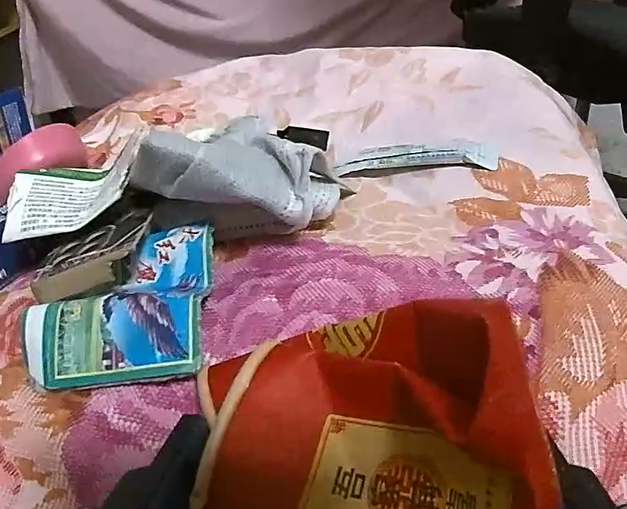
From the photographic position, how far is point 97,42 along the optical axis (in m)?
0.99

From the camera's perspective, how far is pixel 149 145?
15.3cm

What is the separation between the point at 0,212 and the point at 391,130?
206 mm

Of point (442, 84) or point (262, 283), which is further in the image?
point (442, 84)

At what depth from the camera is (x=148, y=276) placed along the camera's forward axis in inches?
6.24

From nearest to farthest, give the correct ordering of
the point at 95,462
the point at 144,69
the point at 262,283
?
the point at 95,462
the point at 262,283
the point at 144,69

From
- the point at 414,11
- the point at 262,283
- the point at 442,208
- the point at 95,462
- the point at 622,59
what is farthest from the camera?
the point at 414,11

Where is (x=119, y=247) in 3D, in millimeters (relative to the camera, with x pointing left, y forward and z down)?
(70, 161, -4)

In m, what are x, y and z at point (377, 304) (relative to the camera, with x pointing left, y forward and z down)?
(-0.020, 0.149, 0.016)

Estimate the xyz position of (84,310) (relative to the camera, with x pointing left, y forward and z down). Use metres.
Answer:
(0.076, 0.143, 0.017)

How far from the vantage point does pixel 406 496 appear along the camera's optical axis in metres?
0.08

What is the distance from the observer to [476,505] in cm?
7.9

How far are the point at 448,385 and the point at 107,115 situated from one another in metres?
0.34

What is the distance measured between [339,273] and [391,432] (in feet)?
0.26

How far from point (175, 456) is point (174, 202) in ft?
0.34

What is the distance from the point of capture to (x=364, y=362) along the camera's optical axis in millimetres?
96

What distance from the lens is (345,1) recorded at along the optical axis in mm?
918

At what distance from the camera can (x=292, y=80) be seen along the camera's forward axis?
0.31 meters

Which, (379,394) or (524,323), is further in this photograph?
(524,323)

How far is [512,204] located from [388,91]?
0.13 meters

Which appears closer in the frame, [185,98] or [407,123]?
[407,123]

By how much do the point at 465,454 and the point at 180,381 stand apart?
0.09 meters

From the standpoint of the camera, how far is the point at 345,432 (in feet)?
0.30
